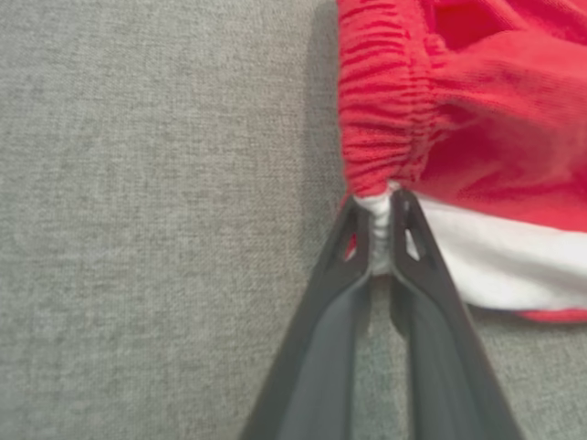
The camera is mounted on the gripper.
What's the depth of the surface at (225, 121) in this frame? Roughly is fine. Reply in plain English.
Along the camera's viewing axis, the surface at (225, 121) is 5 inches out.
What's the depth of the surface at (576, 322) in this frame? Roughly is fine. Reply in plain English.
Along the camera's viewing axis, the surface at (576, 322) is 5 inches out.
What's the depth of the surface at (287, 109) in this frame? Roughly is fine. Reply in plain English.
Along the camera's viewing axis, the surface at (287, 109) is 6 inches out.
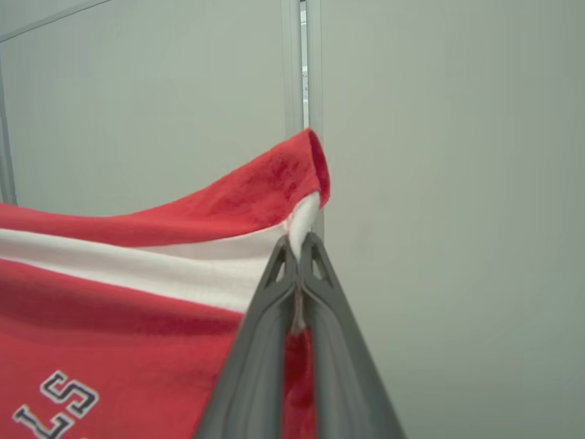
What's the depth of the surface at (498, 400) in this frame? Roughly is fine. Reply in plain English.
Along the camera's viewing axis, the surface at (498, 400) is 23 inches out.
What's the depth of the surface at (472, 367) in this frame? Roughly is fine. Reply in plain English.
Along the camera's viewing axis, the surface at (472, 367) is 23 inches out.
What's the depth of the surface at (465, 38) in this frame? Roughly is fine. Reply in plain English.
Along the camera's viewing axis, the surface at (465, 38) is 19 inches out.
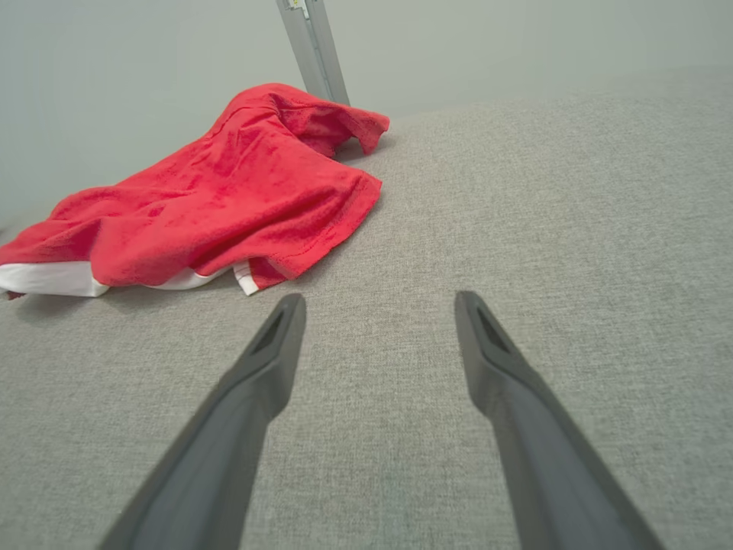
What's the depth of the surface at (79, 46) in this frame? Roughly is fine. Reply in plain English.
Along the camera's viewing axis, the surface at (79, 46) is 27 inches out.
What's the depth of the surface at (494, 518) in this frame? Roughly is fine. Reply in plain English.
Along the camera's viewing axis, the surface at (494, 518) is 5 inches out.
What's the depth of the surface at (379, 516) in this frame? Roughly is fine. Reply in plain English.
Along the camera's viewing axis, the surface at (379, 516) is 5 inches out.
